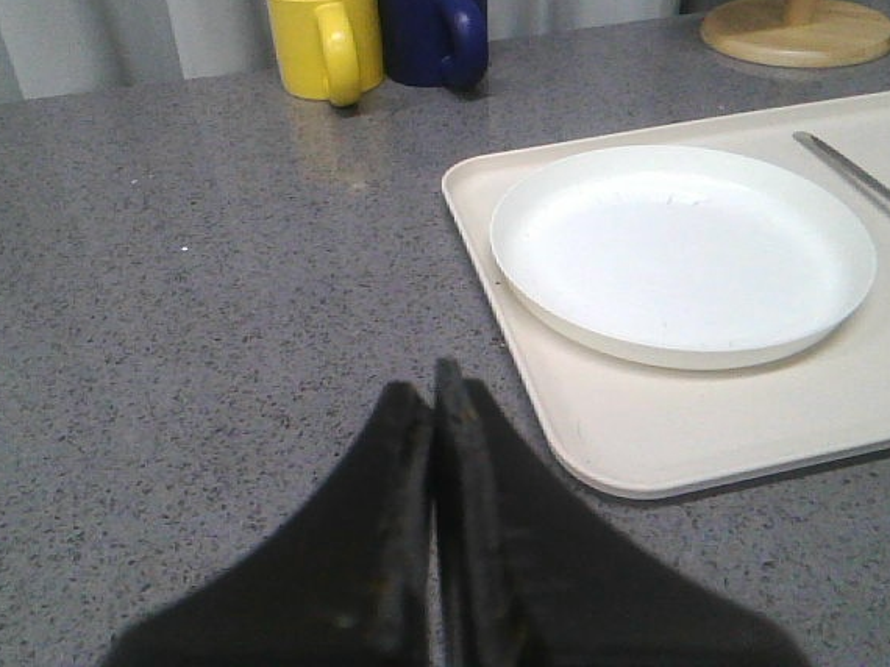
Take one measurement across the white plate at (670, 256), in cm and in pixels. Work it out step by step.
Physical size: about 18.3 cm
Edges: (491, 241), (875, 273)
Size in pixels = sqrt((875 - 491)^2 + (273 - 241)^2) = 385 px
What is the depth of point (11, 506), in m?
0.31
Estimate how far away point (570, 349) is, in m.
0.36
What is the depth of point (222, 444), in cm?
32.4
